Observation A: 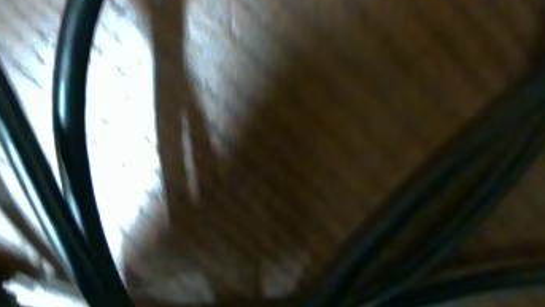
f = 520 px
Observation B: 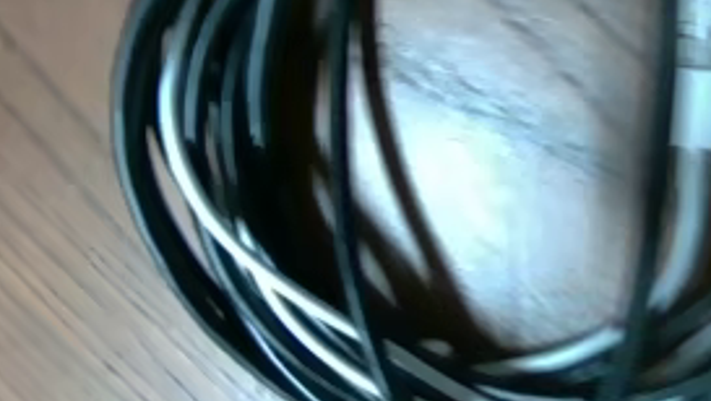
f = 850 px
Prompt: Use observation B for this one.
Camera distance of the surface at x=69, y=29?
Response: Roughly 194 mm.

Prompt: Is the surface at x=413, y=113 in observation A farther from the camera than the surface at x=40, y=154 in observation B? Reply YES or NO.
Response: NO.

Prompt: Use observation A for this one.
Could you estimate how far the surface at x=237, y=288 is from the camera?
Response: Roughly 103 mm.

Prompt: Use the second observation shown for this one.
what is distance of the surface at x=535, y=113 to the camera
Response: Roughly 151 mm.

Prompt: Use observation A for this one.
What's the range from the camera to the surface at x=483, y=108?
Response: Roughly 87 mm.

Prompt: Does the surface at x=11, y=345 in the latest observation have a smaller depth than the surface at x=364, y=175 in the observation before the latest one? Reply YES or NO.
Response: NO.

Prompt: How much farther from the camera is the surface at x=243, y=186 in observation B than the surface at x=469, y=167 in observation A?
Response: 77 mm.

